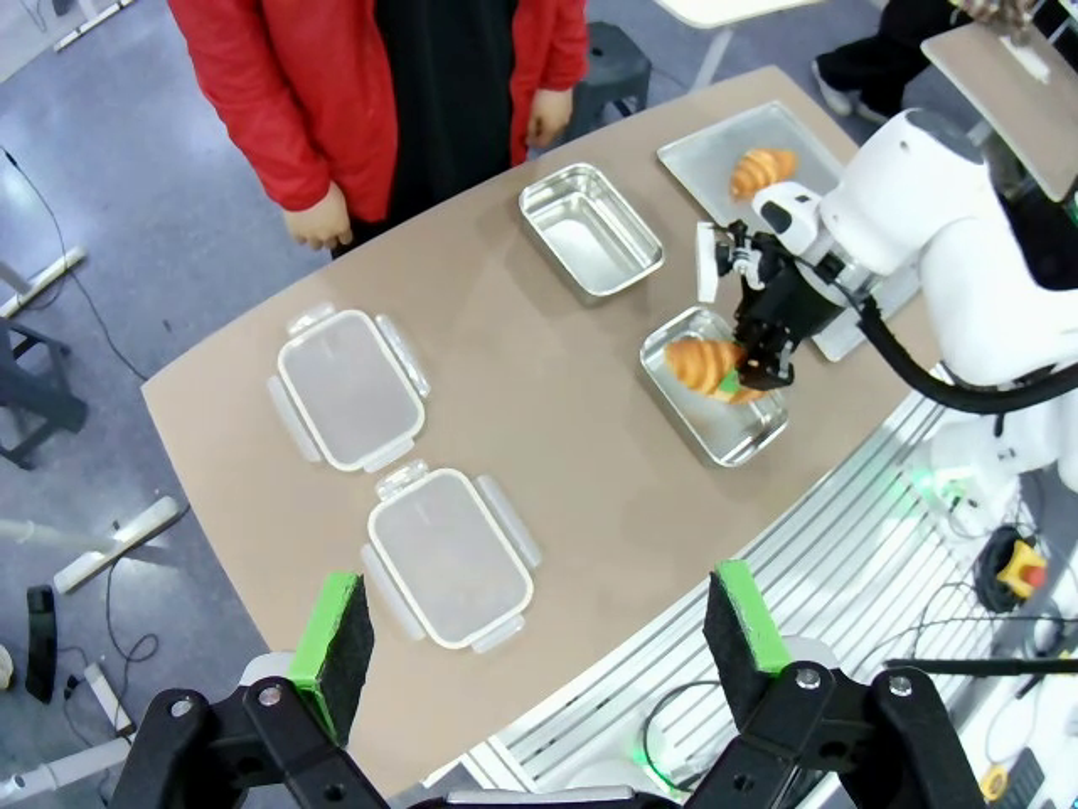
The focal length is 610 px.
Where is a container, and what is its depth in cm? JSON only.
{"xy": [597, 240], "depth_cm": 80.3}
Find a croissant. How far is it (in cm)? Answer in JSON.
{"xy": [765, 167], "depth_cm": 82.5}
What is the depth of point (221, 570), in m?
1.422
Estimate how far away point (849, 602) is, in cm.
83.9
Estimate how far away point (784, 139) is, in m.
0.907
